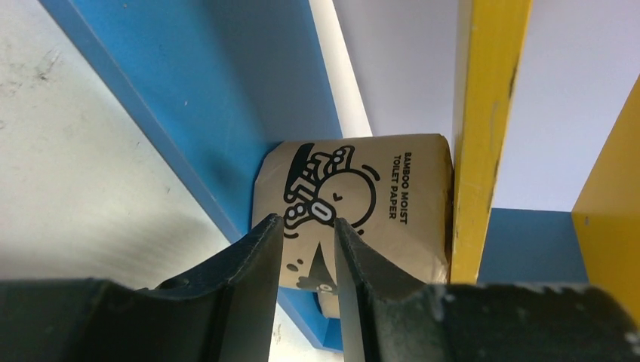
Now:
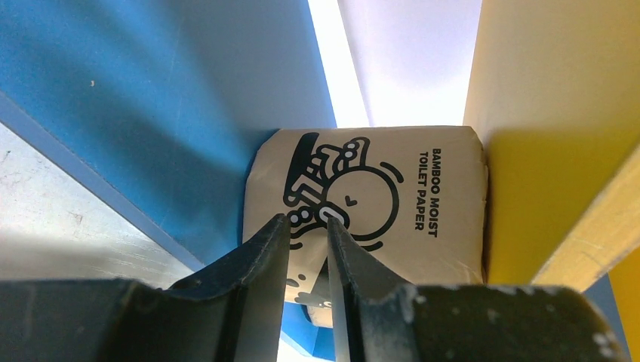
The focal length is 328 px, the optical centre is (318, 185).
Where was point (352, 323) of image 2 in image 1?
on the gripper
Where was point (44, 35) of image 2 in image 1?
[155, 78]
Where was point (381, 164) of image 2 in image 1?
[362, 166]
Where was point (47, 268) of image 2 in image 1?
[141, 217]
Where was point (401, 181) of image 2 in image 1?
[377, 179]
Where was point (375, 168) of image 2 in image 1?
[357, 170]
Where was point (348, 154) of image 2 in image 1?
[336, 159]
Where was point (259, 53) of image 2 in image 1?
[274, 87]
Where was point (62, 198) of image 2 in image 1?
[151, 175]
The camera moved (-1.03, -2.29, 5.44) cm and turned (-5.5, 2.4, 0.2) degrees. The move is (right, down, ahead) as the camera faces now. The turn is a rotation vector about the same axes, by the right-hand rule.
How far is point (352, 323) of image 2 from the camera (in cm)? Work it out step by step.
Same point in image 1: it moves with the camera, so can't triangulate
Estimated depth ≈ 4.7 cm
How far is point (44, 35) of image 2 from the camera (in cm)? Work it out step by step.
Same point in image 1: (155, 78)
Lens distortion: small
Corrected for the turn = (155, 78) rotated by (5.5, -2.4, -0.2) degrees = (130, 40)
Shift in x = 130 − 44 = 86 px
Pixels from centre = 130 − 318 = -188 px
Depth = (focal length × move right − pixels from centre × move ahead) / shift = (328 × (-1.03) − (-188) × 5.44) / 86 = (-337.84 − (-1022.72)) / 86 = 684.88 / 86 = 8.0 cm
